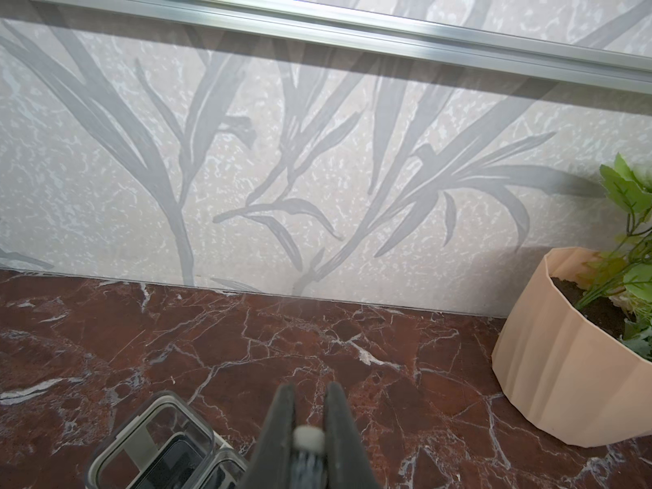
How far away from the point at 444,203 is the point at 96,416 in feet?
1.775

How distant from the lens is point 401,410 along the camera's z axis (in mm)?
386

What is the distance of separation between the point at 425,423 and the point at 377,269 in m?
0.227

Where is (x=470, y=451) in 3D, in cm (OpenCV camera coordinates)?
(18.3, 24.8, 36.2)

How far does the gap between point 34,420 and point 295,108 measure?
47.0 cm

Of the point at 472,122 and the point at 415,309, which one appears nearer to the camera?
the point at 472,122

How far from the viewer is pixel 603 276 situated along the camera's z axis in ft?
1.325

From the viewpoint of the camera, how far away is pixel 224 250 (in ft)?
1.532

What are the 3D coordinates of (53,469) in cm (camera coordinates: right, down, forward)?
(-29.0, 22.4, 27.4)

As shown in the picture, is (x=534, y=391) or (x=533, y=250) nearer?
(x=534, y=391)

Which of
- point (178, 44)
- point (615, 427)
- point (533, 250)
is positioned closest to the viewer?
point (178, 44)

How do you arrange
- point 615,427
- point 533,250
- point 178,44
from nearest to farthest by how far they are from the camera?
point 178,44 → point 615,427 → point 533,250

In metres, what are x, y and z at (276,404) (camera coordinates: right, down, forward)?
(-0.015, 0.046, 0.083)

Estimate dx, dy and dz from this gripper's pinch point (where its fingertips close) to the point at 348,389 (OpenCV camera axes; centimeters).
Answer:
(3.6, 14.3, 29.9)

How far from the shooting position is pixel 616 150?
403 mm

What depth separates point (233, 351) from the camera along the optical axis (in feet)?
1.330

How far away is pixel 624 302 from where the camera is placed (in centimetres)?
36.9

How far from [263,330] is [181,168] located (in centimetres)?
26.3

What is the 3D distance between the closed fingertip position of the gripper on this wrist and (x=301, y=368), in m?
0.333

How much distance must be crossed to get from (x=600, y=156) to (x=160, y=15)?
1.884 feet

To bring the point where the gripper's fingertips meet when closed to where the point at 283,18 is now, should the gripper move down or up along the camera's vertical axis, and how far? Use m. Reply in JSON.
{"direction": "up", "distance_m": 0.263}

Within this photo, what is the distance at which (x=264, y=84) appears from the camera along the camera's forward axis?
13.07 inches

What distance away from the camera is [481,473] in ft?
1.135

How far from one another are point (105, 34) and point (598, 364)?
633 mm

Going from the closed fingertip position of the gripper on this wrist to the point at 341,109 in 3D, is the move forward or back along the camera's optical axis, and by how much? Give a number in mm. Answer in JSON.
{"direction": "forward", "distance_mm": 258}

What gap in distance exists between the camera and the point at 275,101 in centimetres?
34.4

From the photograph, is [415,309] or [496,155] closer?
[496,155]
